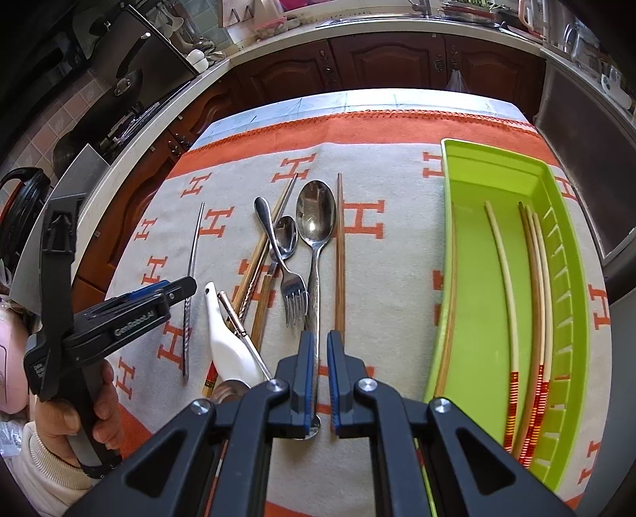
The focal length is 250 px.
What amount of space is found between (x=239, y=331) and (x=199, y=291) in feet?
0.268

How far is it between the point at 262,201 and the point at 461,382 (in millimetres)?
248

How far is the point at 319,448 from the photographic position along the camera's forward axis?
13.9cm

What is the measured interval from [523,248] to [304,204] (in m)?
0.204

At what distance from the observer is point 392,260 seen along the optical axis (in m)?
0.189

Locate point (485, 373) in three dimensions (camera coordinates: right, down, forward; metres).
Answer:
(0.116, 0.069, 0.129)

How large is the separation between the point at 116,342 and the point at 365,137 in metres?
0.323

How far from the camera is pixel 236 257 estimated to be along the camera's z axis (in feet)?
0.770

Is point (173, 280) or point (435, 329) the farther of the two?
point (173, 280)

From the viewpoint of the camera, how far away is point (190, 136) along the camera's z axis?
0.521 metres

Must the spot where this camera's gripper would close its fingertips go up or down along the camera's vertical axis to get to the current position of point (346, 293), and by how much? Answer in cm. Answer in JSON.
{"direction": "up", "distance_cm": 2.2}

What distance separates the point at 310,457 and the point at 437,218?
21.9 centimetres

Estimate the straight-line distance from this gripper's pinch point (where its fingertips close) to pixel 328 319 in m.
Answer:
0.053

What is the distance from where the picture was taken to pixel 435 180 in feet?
0.697

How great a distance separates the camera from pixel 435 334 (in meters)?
0.155

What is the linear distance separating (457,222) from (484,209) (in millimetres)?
36

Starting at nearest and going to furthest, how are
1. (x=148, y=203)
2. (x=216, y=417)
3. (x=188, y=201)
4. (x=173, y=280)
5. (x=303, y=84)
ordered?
1. (x=216, y=417)
2. (x=173, y=280)
3. (x=188, y=201)
4. (x=148, y=203)
5. (x=303, y=84)

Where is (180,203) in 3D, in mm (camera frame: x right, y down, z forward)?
(-213, -109, 320)

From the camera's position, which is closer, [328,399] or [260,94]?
[328,399]

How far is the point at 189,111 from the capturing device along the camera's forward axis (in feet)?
1.594

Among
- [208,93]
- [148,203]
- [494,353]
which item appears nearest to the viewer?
[494,353]

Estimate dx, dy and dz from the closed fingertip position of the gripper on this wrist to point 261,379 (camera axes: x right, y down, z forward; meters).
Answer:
(-0.044, 0.043, 0.039)

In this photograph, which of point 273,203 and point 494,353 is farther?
point 273,203

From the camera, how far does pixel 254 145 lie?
32.8 cm

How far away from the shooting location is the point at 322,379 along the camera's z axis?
0.164 m

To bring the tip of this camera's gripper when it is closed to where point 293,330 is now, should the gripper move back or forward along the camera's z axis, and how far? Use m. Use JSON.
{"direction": "forward", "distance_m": 0.056}

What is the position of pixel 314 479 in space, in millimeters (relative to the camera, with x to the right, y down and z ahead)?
(-3, 147, 128)
